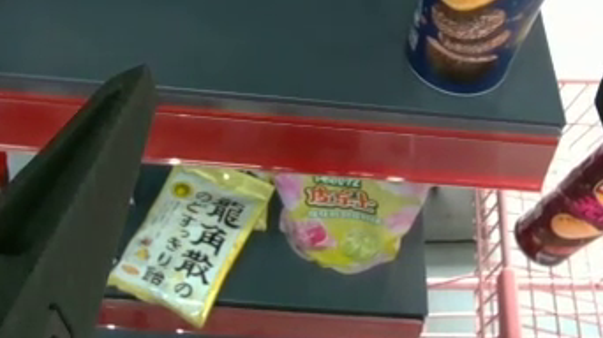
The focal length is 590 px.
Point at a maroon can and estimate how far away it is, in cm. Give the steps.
Position in the image: (588, 205)
Endpoints: (557, 187), (592, 240)
Apparent size = sqrt((592 - 557)^2 + (240 - 187)^2) = 64 px
Physical size ≈ 6.3 cm
Distance = focal length * physical size / apparent size = 590 * 6.3 / 64 = 58.1 cm
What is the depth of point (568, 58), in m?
1.620
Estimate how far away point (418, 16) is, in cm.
33.1
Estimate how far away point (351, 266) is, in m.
0.691
